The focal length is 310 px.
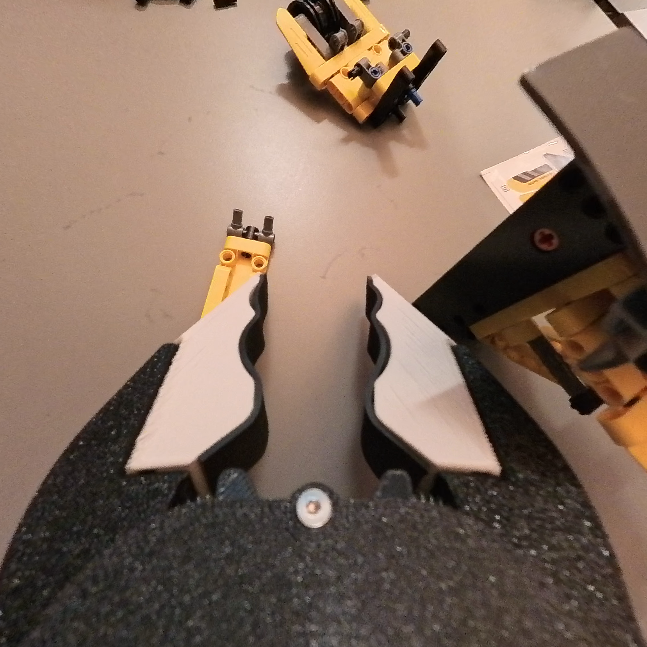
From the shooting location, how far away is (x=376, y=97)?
19.0cm

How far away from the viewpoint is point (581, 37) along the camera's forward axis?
9.94 inches

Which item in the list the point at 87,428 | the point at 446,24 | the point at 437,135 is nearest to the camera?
the point at 87,428

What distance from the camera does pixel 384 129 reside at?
200 mm

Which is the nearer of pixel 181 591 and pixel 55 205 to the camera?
pixel 181 591

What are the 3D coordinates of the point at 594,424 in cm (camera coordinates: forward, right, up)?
(16.8, 14.1, -5.1)

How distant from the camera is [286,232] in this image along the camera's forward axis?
0.173 meters

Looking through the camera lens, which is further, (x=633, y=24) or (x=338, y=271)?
(x=633, y=24)

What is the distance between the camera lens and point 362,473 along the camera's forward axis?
0.148 m

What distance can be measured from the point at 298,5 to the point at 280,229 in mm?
142

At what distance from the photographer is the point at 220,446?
2.61 inches

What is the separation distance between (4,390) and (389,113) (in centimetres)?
24.5

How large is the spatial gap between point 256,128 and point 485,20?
22.0 cm

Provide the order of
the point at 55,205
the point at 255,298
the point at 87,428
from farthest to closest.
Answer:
the point at 55,205 > the point at 255,298 > the point at 87,428

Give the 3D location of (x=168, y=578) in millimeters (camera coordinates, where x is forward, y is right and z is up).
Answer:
(46, -22, -35)

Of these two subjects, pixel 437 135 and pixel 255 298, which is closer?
pixel 255 298

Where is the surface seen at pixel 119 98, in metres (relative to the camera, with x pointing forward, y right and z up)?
(0.179, -0.122, 0.135)

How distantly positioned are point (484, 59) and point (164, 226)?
10.42 inches

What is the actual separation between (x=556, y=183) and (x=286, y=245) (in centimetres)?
12.2

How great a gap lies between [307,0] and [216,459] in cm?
24.8

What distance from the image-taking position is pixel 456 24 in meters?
0.236

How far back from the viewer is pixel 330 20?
0.189 m

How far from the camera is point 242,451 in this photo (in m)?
0.070
